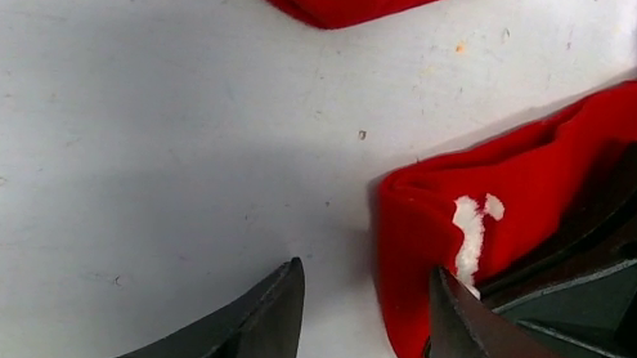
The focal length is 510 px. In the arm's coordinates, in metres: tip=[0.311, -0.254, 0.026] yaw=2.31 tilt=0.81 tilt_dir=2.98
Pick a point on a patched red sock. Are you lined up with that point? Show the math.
Patched red sock: at (469, 211)
Spot straight below the gripper: (335, 255)
Gap right in the image ≈ 0.043 m
Gap up in the image ≈ 0.010 m
Image right, in the arm's axes = (cos(yaw), sin(yaw)) = (cos(2.31), sin(2.31)) = (-0.674, 0.739)
Image up, in the arm's axes = (-sin(yaw), cos(yaw)) = (-0.739, -0.674)
Move = gap right × image right + gap up × image up = 0.043 × (-0.674, 0.739) + 0.010 × (-0.739, -0.674) = (-0.036, 0.025) m
Goal = tip + move = (0.311, -0.254) + (-0.036, 0.025) = (0.275, -0.229) m
Distance to move = √((-0.036)² + 0.025²) = 0.044 m
Lined up (within 0.02 m)? 0.044 ≥ 0.02, so no
